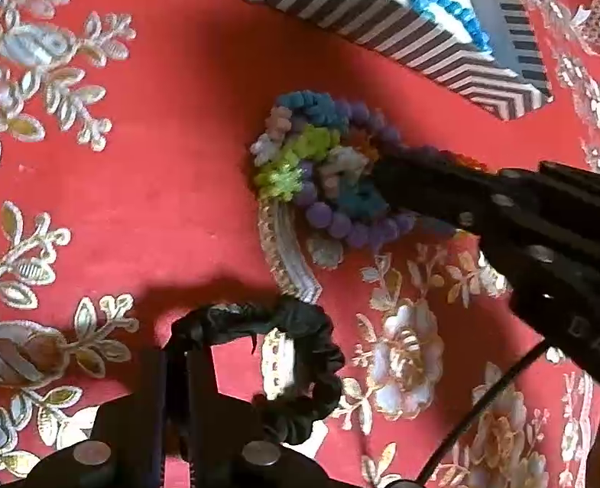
When you look at this photo, can you tell me which of the two, the spot at (83,448) or the spot at (377,427), is positioned farther away from the camera that took it? Reply in plain English.
Between the spot at (83,448) and the spot at (377,427), the object deeper in the scene is the spot at (377,427).
If you measured straight from the spot at (259,346) to the spot at (96,468) with a ruler, what would you get? Reply in plain English.
The spot at (259,346) and the spot at (96,468) sit about 9.1 centimeters from each other.
Between the spot at (277,234) and the spot at (393,181), what's the distance? Reply in plain English.
Taking depth into account, the spot at (277,234) and the spot at (393,181) are 4.5 centimeters apart.
Figure out the depth difference between the spot at (259,346) and the closer spot at (96,468)
Reply in plain English.
The depth of the spot at (259,346) minus the depth of the spot at (96,468) comes out to 8.9 centimeters.
Tell me the distance between the spot at (83,448) and the spot at (377,427). Reply in plain English.
Going straight from the spot at (83,448) to the spot at (377,427) covers 13.3 centimeters.
From the camera, how far is the spot at (393,181)? Reply in plain English.
Along the camera's viewing axis, the spot at (393,181) is 16.2 centimeters out.
The spot at (277,234) — depth? Reply in plain English.
In this image, the depth of the spot at (277,234) is roughly 16.8 centimeters.
Give me the range from the camera to the spot at (9,8). Reply in plain English.
The spot at (9,8) lies at roughly 12.8 centimeters from the camera.
